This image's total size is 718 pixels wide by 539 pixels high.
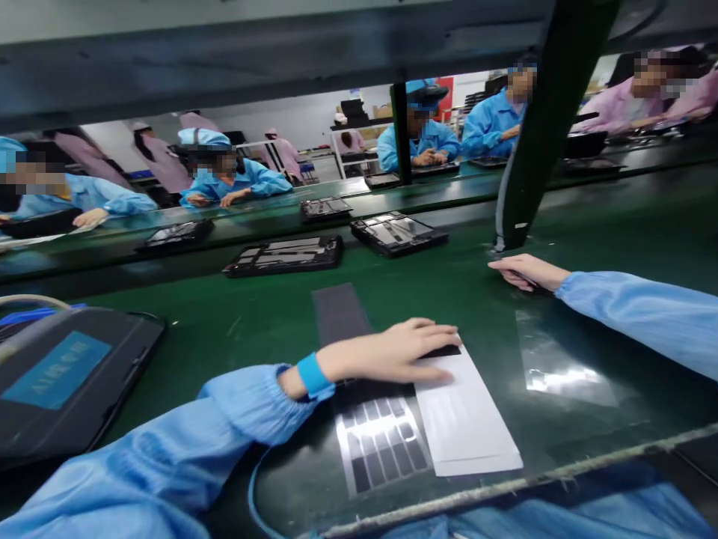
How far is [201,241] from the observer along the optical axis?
30.66 inches

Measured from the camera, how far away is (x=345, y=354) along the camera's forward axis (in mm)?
224

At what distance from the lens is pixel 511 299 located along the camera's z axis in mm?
332

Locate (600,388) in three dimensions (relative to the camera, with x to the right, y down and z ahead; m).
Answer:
(0.239, 0.156, 0.208)

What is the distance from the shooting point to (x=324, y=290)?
0.43 meters

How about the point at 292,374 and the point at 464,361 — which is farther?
the point at 464,361

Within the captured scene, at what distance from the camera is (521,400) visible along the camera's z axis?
22.2 cm

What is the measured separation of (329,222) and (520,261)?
1.822 feet

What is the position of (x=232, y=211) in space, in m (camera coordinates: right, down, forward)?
(-0.611, -0.377, 1.195)

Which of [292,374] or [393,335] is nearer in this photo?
[292,374]

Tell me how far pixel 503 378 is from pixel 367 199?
158.1 centimetres

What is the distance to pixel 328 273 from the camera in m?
0.48

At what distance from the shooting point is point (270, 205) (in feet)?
4.09

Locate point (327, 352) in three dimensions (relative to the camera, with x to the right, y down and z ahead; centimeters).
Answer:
(-3.0, 10.7, 23.1)

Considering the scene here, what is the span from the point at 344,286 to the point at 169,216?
150.6 centimetres

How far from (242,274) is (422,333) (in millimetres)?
434

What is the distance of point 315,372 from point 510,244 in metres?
0.43

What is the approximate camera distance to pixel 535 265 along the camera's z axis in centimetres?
31.1

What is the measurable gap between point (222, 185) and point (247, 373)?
4.560 ft

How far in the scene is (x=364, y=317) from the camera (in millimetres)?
356
